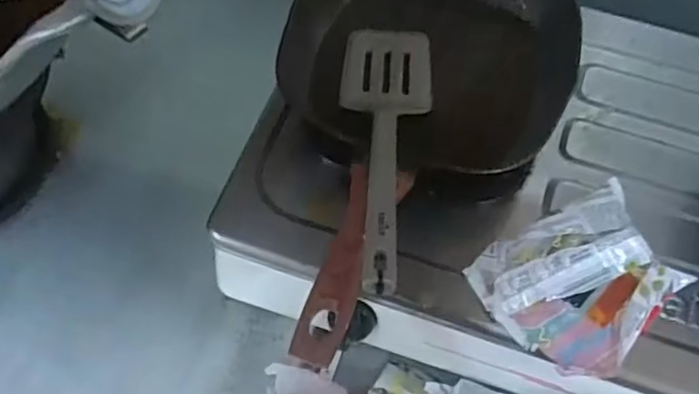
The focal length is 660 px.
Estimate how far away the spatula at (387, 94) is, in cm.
50.6
